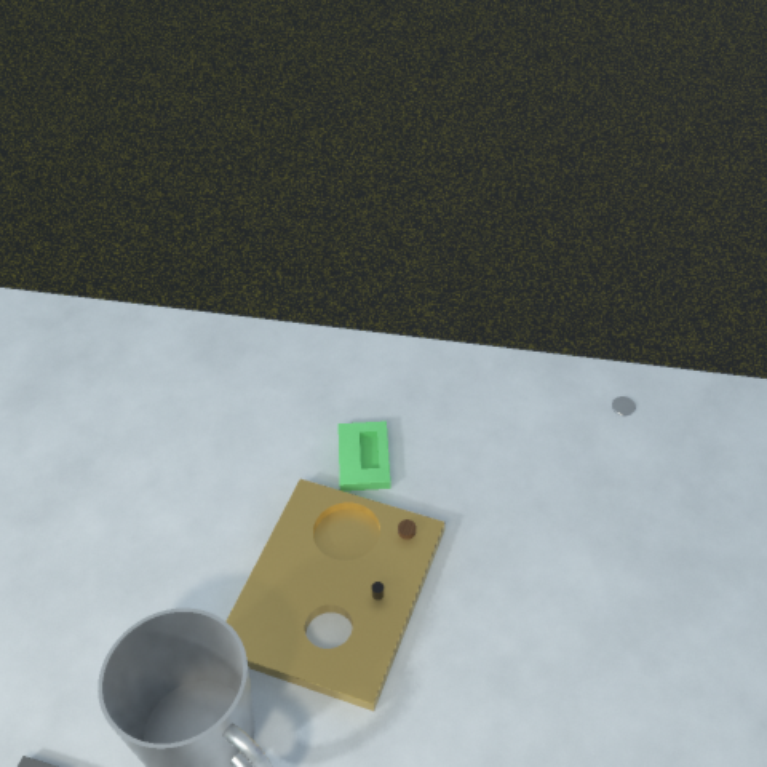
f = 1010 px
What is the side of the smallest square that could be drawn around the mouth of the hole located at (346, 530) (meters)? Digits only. 0.051
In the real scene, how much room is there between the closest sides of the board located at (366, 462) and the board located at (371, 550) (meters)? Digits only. 0.006
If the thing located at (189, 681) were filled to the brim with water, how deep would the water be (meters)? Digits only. 0.090
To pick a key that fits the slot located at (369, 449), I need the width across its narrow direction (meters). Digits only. 0.015
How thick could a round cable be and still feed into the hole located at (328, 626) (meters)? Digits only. 0.034
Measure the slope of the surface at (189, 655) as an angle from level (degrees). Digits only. 86
